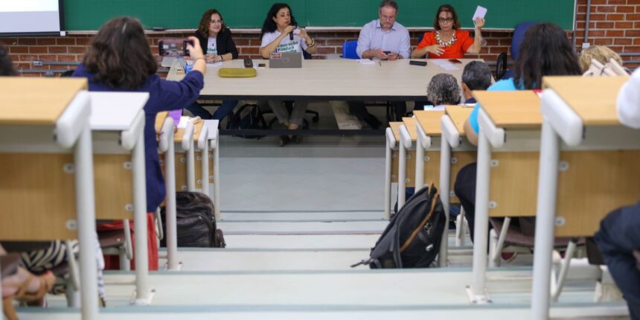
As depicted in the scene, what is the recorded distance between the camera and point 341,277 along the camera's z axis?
2496mm

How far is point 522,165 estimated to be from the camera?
2270 millimetres

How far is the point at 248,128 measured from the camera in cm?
652

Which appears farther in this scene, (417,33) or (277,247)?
(417,33)

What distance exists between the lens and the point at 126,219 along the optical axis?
7.72ft

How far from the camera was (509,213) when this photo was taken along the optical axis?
2.30 metres

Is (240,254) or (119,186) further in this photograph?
(240,254)

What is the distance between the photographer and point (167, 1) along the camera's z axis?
7.30m

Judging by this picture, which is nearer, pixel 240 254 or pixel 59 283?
pixel 59 283

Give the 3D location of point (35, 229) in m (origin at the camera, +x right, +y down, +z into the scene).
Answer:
(-0.63, 0.15, 1.78)

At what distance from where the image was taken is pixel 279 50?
6.80m

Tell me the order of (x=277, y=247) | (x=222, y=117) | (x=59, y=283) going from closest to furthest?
(x=59, y=283) → (x=277, y=247) → (x=222, y=117)

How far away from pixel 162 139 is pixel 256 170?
10.0ft

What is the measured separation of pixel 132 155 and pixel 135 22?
83 centimetres

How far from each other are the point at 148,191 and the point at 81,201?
936 millimetres

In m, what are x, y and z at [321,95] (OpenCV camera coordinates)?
(0.01, -0.44, 5.50)

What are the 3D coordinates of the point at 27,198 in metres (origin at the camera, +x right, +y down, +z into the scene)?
(-0.64, 0.08, 1.77)

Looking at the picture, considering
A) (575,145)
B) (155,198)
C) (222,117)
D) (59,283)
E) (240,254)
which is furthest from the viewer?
(222,117)

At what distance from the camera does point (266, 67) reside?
21.1ft

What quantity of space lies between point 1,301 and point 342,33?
623cm

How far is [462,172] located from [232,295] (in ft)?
3.36

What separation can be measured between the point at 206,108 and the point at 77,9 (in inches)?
57.0

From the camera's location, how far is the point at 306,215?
4652mm
